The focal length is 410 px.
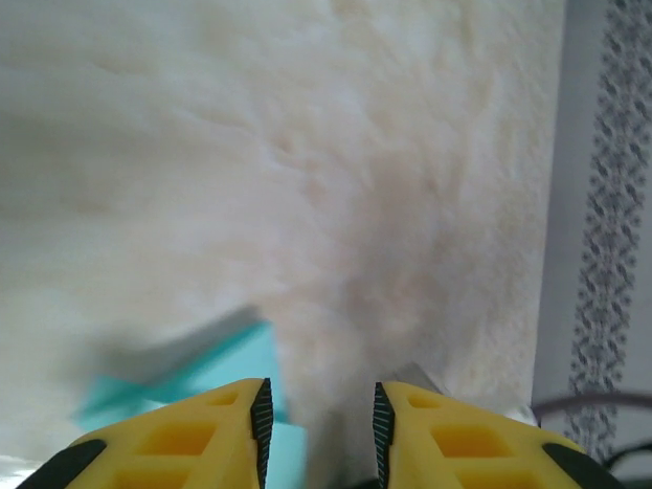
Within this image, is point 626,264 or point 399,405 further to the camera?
point 626,264

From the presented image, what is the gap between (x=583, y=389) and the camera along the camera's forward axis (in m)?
0.659

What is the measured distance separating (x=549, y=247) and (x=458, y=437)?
0.699 m

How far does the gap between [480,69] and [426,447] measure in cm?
36.5

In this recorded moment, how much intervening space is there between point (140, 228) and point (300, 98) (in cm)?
9.6

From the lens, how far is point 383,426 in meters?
0.086

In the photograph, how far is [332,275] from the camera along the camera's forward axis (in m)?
0.222

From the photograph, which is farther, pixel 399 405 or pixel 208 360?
pixel 208 360

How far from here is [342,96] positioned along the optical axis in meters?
0.215

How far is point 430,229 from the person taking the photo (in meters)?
0.310

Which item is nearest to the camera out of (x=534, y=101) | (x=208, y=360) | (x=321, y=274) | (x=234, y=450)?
(x=234, y=450)

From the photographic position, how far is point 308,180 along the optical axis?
0.200 meters

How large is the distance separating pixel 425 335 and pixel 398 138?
0.153 meters

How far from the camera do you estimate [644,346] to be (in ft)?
1.992

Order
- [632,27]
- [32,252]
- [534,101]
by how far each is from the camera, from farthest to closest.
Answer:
[632,27]
[534,101]
[32,252]

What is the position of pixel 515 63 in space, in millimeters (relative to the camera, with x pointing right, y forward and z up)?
(197, 429, 188)

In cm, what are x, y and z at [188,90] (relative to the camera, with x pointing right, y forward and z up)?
(-4.9, 14.8, 5.5)

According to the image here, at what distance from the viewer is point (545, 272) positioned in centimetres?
68.5

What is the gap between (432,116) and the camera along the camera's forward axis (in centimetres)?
29.6

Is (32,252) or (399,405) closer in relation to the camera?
(399,405)

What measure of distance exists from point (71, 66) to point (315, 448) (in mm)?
207

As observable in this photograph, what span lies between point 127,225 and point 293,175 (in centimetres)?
8.1

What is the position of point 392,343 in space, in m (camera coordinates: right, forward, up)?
(0.046, 0.280, -0.068)
